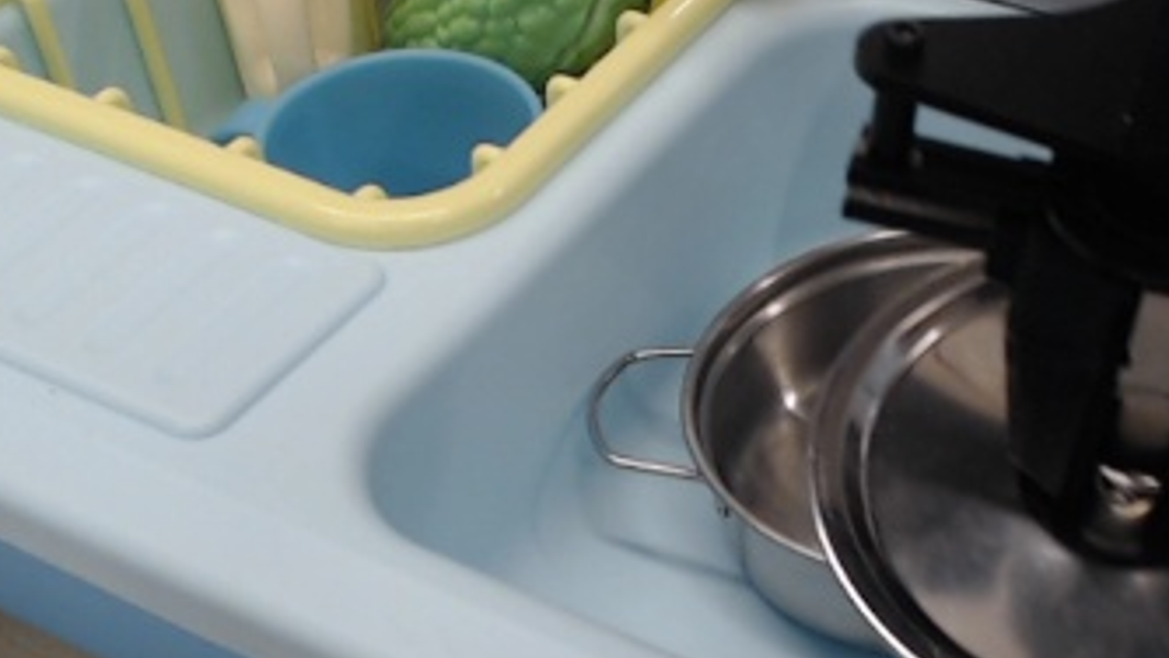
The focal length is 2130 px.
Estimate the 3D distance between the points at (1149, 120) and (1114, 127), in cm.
0.8
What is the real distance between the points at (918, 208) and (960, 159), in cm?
0.9
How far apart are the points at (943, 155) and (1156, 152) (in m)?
0.036
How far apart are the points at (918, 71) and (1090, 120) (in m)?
0.023
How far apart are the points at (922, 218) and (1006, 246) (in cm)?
1.2
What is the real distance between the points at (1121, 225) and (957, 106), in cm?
2.9
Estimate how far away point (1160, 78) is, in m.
0.258
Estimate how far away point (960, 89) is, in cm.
27.3
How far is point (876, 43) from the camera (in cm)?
27.8
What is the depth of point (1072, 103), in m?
0.273
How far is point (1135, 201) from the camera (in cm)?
28.9
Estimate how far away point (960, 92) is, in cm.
27.3
